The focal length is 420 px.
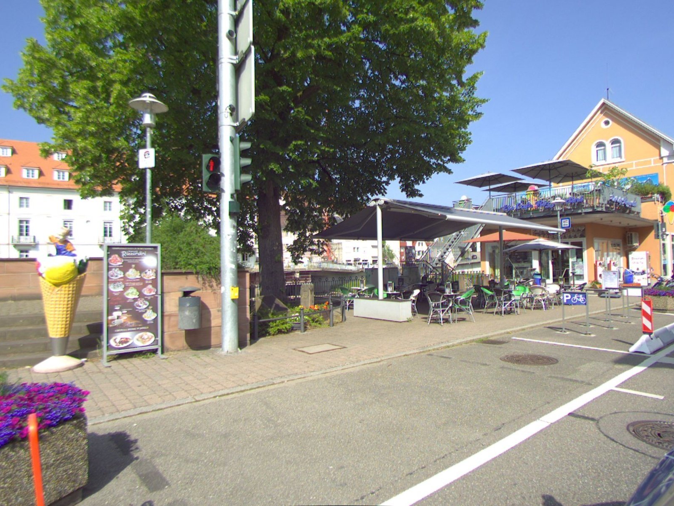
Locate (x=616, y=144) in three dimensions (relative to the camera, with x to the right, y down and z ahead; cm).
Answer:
(1940, -720, 2871)

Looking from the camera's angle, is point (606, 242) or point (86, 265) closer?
point (86, 265)

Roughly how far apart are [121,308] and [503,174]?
2328cm

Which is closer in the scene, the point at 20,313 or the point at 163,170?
the point at 20,313

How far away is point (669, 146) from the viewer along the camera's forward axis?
85.8 feet

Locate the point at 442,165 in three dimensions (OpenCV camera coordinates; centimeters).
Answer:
(316, -252, 1251)

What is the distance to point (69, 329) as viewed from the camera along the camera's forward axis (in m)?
6.93

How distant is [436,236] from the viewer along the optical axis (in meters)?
18.1

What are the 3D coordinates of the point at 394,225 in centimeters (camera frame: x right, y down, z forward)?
(207, -96, 1498)

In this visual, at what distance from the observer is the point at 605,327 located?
31.2ft

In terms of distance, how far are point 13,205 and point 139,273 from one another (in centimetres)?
5822

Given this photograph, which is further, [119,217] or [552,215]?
[552,215]

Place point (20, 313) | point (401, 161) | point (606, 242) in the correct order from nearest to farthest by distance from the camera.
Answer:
point (20, 313) → point (401, 161) → point (606, 242)

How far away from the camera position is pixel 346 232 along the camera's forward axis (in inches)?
590

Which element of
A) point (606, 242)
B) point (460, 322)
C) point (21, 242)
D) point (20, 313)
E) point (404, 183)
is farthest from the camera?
point (21, 242)

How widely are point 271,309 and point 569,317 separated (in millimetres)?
7888

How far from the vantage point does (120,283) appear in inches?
253

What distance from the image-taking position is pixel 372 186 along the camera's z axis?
15145 millimetres

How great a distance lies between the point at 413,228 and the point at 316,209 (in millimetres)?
4087

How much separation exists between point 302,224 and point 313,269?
52.6m

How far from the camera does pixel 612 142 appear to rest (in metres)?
28.7

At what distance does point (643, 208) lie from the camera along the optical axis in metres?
23.0

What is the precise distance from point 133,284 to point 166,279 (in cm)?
49
